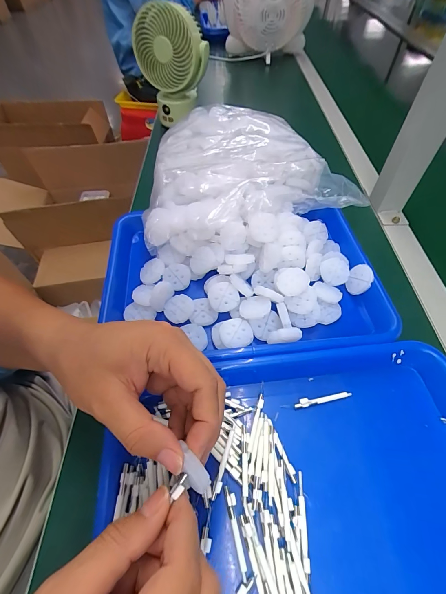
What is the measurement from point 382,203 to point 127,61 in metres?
1.28

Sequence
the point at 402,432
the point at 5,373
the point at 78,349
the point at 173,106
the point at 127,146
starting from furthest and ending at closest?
the point at 127,146 → the point at 173,106 → the point at 5,373 → the point at 402,432 → the point at 78,349

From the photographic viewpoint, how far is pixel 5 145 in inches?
43.60

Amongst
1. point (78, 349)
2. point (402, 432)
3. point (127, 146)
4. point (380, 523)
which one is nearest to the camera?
point (78, 349)

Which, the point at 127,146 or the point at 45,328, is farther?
the point at 127,146

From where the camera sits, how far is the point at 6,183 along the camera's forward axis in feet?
3.49

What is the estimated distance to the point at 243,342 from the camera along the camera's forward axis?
31.3 centimetres

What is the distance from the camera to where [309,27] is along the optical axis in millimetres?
1808

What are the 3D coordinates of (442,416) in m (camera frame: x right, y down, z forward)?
(0.211, 0.115, 0.277)

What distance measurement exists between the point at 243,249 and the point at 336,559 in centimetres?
31.8

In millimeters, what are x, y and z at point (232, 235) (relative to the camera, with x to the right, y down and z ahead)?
(12, -78, 365)

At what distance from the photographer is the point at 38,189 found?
44.26 inches

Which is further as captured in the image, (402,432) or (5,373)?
(5,373)

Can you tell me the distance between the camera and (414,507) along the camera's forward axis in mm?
239

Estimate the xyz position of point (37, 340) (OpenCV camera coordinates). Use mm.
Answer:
(-149, 35, 230)

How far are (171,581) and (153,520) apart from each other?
0.03 meters

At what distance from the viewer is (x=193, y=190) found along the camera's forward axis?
1.313ft

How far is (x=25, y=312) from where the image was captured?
26.3 cm

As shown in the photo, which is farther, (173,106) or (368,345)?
(173,106)

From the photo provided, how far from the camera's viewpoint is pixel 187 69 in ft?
1.75

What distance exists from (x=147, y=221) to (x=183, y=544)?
338 millimetres

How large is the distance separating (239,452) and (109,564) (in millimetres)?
132
